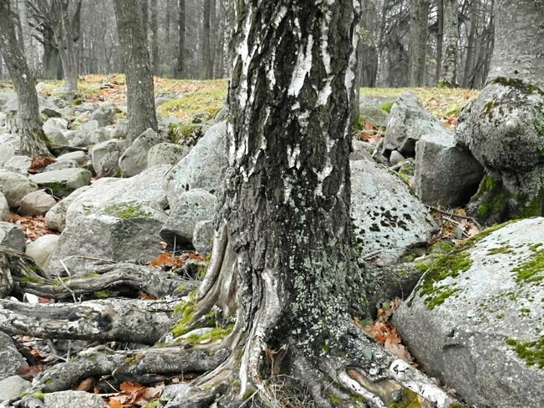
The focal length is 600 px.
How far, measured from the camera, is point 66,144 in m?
13.8

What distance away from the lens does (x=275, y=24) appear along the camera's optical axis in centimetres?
351

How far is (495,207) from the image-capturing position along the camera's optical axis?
6.11 meters

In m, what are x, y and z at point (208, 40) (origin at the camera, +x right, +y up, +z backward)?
(-2.69, 7.12, -28.44)

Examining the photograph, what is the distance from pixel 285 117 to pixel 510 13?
12.3 ft

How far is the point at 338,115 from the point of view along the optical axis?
145 inches

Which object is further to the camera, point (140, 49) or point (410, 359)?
point (140, 49)

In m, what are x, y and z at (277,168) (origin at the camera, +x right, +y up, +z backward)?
(0.04, 0.20, -3.62)

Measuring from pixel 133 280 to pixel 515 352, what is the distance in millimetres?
3351

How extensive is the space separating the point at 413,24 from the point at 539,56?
723 inches

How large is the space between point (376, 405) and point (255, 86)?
6.41 feet

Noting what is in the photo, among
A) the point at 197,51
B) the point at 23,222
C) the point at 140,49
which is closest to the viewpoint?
the point at 23,222

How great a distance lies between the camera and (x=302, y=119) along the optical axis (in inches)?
141

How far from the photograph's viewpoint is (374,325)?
4267 mm

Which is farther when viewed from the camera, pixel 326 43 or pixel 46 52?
pixel 46 52

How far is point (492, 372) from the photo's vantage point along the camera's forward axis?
10.6 ft

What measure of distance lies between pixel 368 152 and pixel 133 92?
508 centimetres

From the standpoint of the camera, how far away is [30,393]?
136 inches

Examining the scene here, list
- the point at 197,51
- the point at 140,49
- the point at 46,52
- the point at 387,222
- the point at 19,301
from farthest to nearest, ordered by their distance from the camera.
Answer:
1. the point at 197,51
2. the point at 46,52
3. the point at 140,49
4. the point at 387,222
5. the point at 19,301

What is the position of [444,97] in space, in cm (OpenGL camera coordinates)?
(430, 260, -1507)

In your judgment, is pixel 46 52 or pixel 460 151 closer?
pixel 460 151

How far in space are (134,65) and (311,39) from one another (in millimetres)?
8689

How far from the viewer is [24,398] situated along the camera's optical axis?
3337 millimetres
